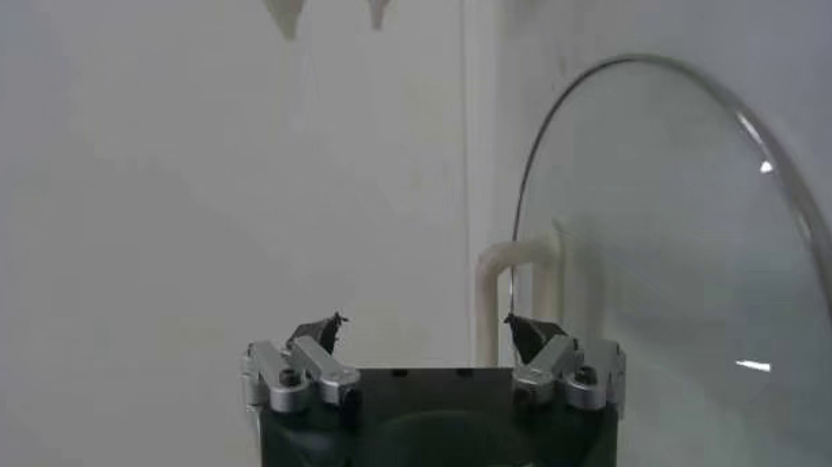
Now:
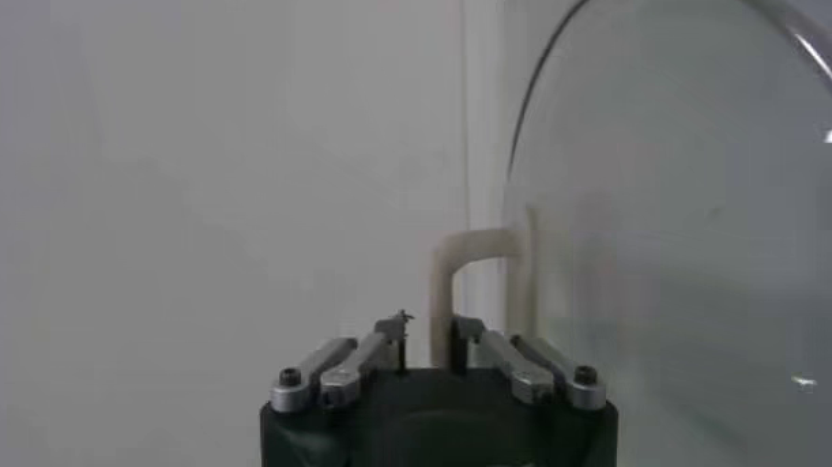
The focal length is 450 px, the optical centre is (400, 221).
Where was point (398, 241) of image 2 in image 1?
[401, 245]
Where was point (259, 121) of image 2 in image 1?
[276, 136]
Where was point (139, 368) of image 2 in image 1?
[164, 359]
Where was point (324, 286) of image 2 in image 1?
[334, 285]
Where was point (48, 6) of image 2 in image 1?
[87, 29]
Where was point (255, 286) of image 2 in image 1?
[271, 285]
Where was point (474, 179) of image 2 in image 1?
[470, 189]
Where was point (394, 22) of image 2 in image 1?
[399, 48]
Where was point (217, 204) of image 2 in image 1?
[237, 210]
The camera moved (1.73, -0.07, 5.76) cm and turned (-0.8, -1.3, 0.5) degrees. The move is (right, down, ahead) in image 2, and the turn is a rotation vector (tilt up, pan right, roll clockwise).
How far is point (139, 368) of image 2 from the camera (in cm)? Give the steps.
In image 1: (164, 359)
Lens distortion: small
With the camera's turn undone = (164, 359) rotated by (0.8, 1.3, -0.5) degrees = (179, 353)
Shift in x = 179 - 139 = 40 px
Pixels from centre = 179 - 400 = -221 px
Depth = (focal length · move right - pixels from centre · move ahead) / shift = (450 · 1.73 - (-221) · 5.76) / 40 = (778.5 - (-1272.96)) / 40 = 2051.46 / 40 = 51.3 cm
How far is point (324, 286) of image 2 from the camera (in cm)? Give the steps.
In image 1: (334, 285)
Lens distortion: small
With the camera's turn undone = (334, 285) rotated by (0.8, 1.3, -0.5) degrees = (345, 279)
Shift in x = 345 - 324 = 21 px
Pixels from centre = 345 - 400 = -55 px
Depth = (focal length · move right - pixels from centre · move ahead) / shift = (450 · 1.73 - (-55) · 5.76) / 21 = (778.5 - (-316.8)) / 21 = 1095.3 / 21 = 52.2 cm
